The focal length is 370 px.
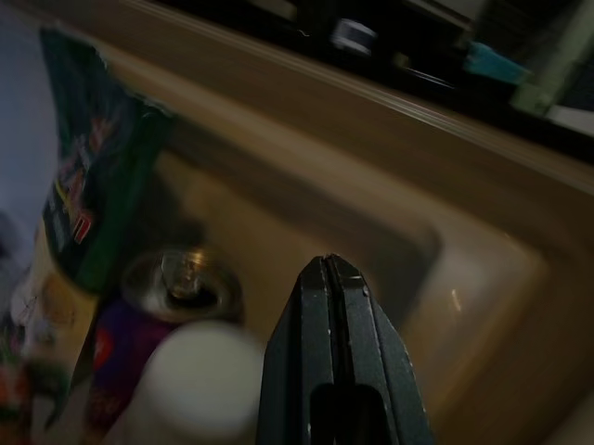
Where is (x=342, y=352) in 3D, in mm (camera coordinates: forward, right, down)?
(71, 9, 25)

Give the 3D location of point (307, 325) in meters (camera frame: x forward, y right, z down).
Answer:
(0.075, 0.002, 0.021)

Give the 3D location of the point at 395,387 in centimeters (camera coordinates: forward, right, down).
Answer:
(6.6, 1.8, 3.0)

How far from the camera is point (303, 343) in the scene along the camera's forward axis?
0.072 m

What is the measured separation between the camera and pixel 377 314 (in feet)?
0.256

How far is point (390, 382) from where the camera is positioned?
0.218 ft

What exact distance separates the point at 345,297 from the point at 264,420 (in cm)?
3.0

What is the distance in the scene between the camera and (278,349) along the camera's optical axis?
2.99 inches

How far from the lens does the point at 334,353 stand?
7.2 cm

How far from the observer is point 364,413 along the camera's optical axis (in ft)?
0.214

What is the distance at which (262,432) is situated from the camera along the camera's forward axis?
0.064m

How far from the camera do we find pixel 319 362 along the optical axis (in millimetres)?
69

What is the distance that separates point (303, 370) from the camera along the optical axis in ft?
0.222
